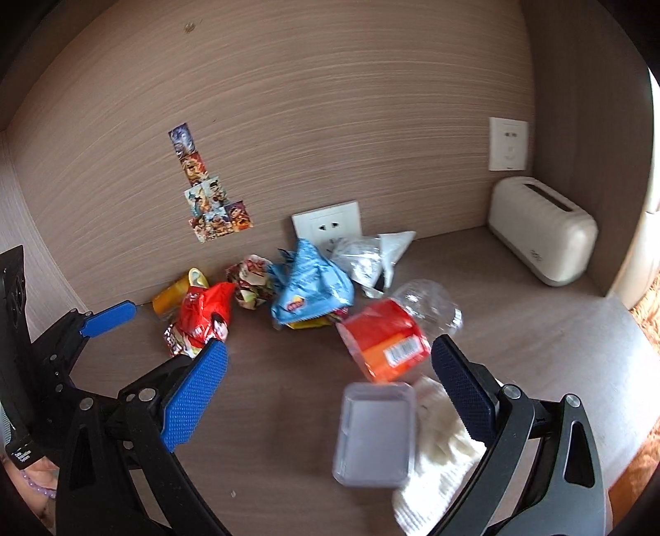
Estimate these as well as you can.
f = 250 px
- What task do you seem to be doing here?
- It looks like clearing crumpled wrappers and other clutter off the desk.
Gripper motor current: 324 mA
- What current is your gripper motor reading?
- 324 mA
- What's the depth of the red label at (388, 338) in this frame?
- approx. 7.9 inches
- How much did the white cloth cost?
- Can't tell from the photo
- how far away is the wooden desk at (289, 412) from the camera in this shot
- approx. 7.9 inches
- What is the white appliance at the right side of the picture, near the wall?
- A toaster
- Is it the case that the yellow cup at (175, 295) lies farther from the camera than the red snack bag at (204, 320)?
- yes
